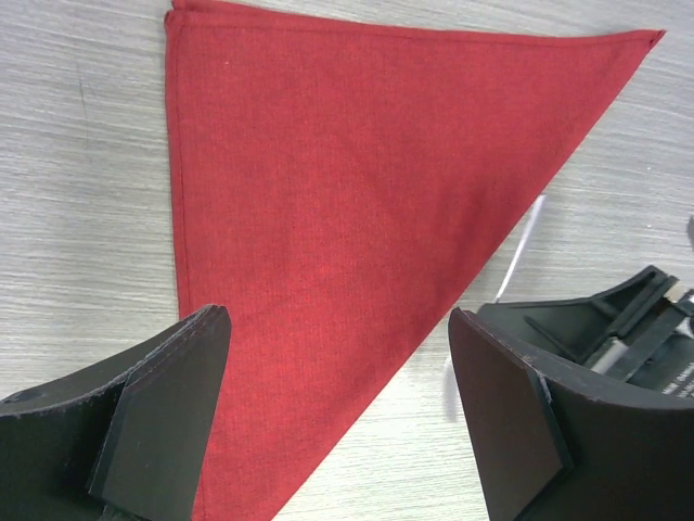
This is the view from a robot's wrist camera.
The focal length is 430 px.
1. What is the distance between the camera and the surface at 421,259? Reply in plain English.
Roughly 0.396 meters.
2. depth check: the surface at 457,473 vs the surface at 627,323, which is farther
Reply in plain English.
The surface at 457,473 sits farther back.
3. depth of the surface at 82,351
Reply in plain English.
Close to 0.324 meters.
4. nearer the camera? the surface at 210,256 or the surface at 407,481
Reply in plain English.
The surface at 210,256 sits closer.
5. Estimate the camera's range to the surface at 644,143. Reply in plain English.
I'd say 0.466 meters.
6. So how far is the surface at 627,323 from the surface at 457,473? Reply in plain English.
My estimate is 0.241 meters.
